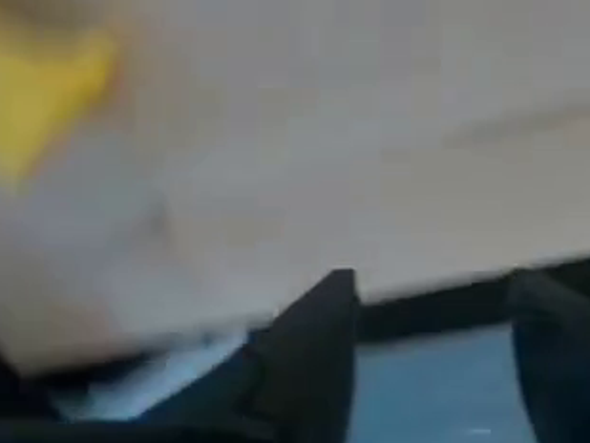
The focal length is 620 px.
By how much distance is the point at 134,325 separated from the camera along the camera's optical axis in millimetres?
243

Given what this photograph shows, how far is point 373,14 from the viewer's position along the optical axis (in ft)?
0.480

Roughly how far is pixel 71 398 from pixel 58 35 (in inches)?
6.63

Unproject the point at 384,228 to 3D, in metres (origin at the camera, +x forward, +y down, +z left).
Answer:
(0.187, 0.002, -0.028)

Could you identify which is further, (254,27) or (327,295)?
(254,27)

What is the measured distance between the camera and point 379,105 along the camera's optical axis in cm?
16.1

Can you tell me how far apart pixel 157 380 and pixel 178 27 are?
0.443ft

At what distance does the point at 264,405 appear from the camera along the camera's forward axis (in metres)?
0.063

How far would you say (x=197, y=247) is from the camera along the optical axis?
21.1cm

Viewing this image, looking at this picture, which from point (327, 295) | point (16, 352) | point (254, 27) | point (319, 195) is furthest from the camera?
point (16, 352)

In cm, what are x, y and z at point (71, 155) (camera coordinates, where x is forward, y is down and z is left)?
(19.8, -2.0, 6.7)

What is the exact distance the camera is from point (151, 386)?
0.241 m

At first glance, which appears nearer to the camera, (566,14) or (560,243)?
(566,14)

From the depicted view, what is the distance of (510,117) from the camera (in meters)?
0.154

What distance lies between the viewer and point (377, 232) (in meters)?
0.189

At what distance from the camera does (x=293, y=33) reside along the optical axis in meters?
0.155

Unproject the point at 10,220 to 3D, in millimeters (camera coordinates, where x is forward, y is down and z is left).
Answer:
(223, -1, 94)

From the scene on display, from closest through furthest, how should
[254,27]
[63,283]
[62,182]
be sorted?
[254,27]
[62,182]
[63,283]

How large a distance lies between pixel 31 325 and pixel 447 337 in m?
0.161

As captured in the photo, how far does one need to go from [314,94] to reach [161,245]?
81 mm

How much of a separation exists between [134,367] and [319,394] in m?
0.197

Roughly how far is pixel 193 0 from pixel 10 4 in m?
0.050

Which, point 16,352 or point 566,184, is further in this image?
point 16,352
